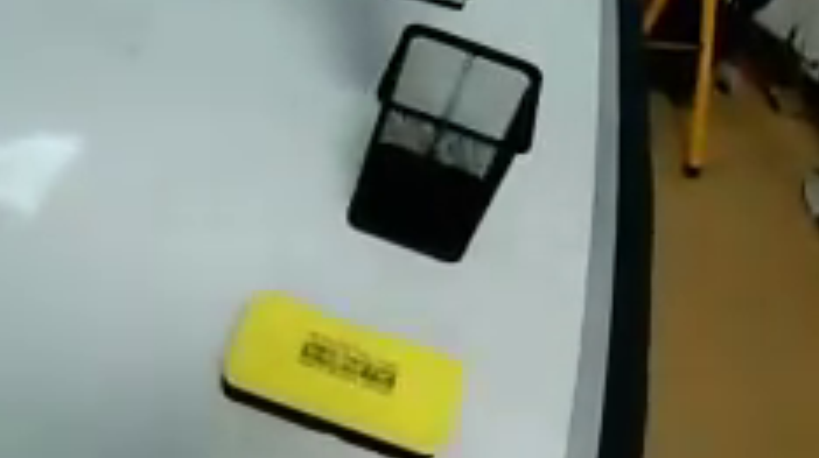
How much is the width of the yellow eraser at x=348, y=379 (m)? No need to be exact. Answer in a sentence. In reality, the yellow eraser at x=348, y=379 is 0.05 m wide.
Sanity check: how long is the yellow eraser at x=348, y=379 really (m)? No need to be exact. Answer in a sentence. The estimated length of the yellow eraser at x=348, y=379 is 0.11 m.
